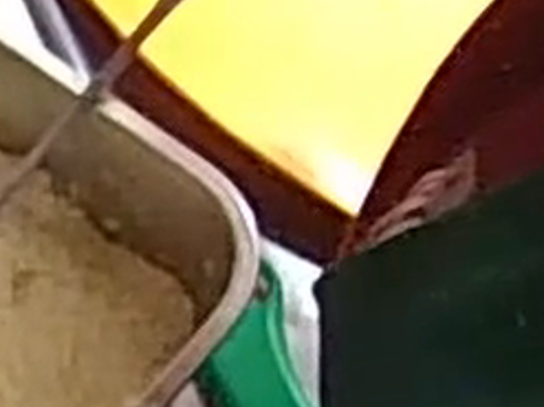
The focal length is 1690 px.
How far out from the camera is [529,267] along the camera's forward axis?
0.993 ft

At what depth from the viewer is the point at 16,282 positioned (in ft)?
1.808

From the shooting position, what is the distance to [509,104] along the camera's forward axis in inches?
12.59

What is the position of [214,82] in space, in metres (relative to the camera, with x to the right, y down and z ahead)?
(-0.022, -0.046, 0.647)

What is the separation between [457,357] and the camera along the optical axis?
12.36 inches

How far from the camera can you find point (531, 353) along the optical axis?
30.4 cm

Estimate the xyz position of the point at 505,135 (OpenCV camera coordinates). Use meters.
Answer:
(0.043, -0.013, 0.319)

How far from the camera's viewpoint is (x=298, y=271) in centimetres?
59.4

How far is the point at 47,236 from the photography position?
0.554 m

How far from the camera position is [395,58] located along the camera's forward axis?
2.159ft

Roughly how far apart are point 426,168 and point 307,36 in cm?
31.6

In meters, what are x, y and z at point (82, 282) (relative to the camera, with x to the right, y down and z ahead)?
(-0.061, 0.026, 0.546)

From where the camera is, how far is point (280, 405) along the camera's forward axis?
56.6cm
